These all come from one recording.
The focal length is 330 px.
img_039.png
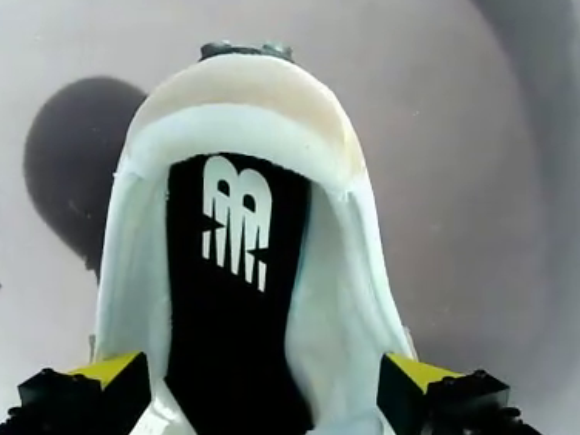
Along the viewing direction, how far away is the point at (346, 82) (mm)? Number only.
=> 169
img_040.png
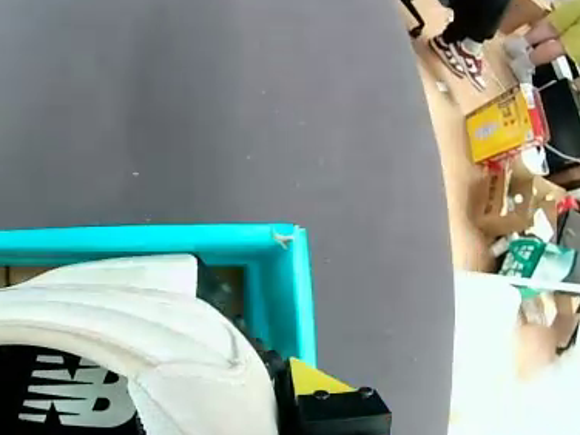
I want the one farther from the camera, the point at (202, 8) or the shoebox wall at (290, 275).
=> point at (202, 8)
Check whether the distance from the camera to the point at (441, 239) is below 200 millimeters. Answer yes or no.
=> No.
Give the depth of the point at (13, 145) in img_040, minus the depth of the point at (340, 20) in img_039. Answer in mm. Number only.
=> 59
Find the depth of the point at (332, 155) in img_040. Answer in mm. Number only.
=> 311
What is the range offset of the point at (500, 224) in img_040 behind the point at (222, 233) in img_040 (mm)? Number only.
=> 1120
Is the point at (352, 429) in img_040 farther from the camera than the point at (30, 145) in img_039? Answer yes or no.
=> No.
